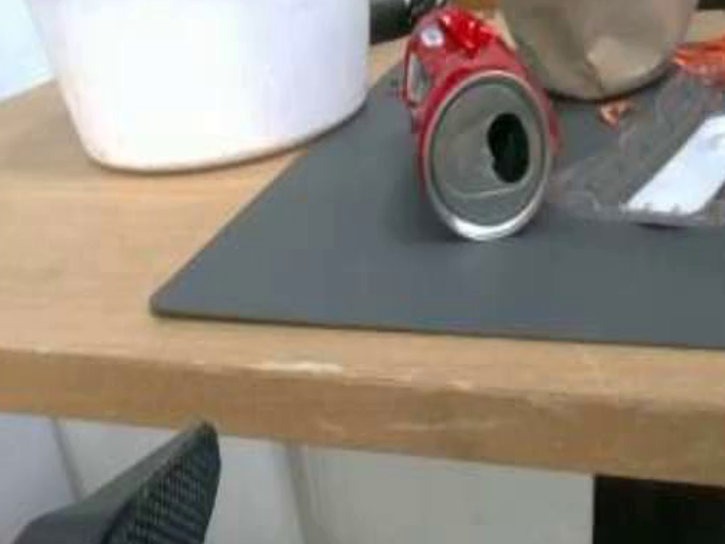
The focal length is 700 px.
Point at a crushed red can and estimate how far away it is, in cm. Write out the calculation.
Location: (481, 117)
Endpoints: (415, 134), (549, 106)
Size in pixels = sqrt((549 - 415)^2 + (134 - 106)^2) = 137 px
Actual size: about 5.4 cm
Distance = focal length * actual size / size in pixels = 700 * 5.4 / 137 = 27.6 cm
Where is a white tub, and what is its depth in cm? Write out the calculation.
Location: (199, 55)
Endpoints: (54, 71), (367, 21)
Size in pixels = sqrt((367 - 54)^2 + (71 - 21)^2) = 317 px
Actual size: about 18.5 cm
Distance = focal length * actual size / size in pixels = 700 * 18.5 / 317 = 40.9 cm
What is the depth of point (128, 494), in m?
0.093
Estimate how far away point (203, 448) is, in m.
0.112
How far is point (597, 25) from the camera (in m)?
0.410
